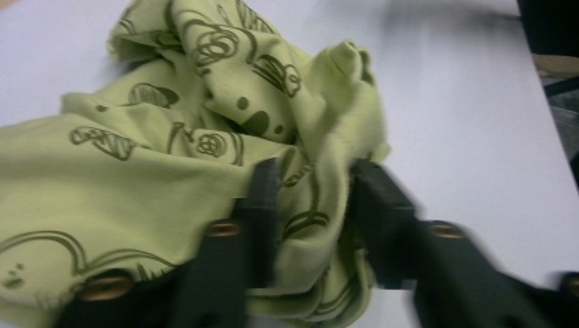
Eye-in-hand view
Prompt: Camera distance of pixel (142, 230)?
Response: about 104 millimetres

Prompt: How far from the camera would you say pixel (563, 196) is?
Response: about 203 millimetres

Prompt: Give me the range from the camera to pixel (346, 70).
Response: about 134 millimetres

